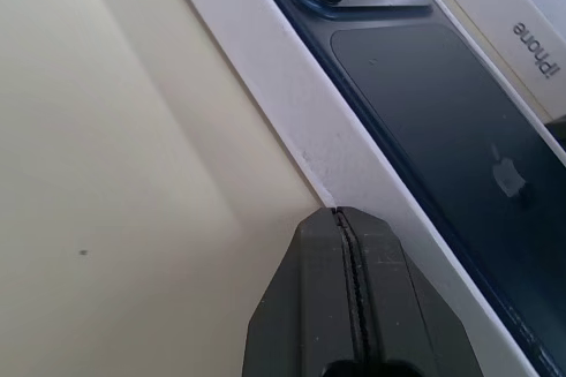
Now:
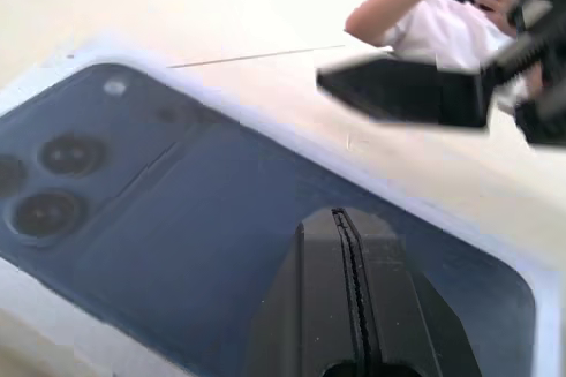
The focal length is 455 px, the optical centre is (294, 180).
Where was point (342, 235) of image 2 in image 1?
on the gripper
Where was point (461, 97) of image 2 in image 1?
out of view
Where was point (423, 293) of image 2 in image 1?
on the gripper
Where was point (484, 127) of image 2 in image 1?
out of view
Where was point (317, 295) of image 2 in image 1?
on the gripper
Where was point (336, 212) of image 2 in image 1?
on the gripper
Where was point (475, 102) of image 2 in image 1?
out of view
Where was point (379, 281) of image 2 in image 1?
on the gripper
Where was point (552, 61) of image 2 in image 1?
out of view
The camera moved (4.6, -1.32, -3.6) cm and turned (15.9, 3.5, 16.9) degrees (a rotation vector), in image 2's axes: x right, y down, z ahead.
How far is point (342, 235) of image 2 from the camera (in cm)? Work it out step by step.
In image 1: it moves with the camera, so can't triangulate
Depth by eye ≈ 7.9 cm
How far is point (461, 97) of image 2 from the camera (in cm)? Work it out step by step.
In image 1: out of view, so can't triangulate
Depth by eye ≈ 16.4 cm
